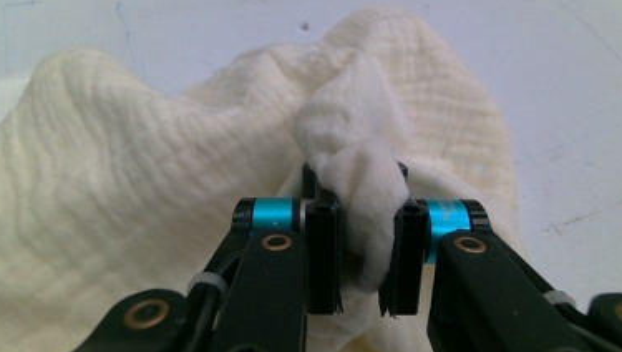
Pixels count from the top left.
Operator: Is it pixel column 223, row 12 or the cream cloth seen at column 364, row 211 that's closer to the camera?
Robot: the cream cloth seen at column 364, row 211
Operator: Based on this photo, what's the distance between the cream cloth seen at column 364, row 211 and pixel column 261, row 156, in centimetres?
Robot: 6.0 cm
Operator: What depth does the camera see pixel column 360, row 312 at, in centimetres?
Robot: 10.0 cm
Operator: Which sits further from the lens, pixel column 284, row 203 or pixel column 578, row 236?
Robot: pixel column 578, row 236
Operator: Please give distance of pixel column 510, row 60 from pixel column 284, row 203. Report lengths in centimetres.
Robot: 19.3 cm
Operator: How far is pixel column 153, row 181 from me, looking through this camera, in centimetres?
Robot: 12.7 cm
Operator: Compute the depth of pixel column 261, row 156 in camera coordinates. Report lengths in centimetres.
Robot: 13.5 cm
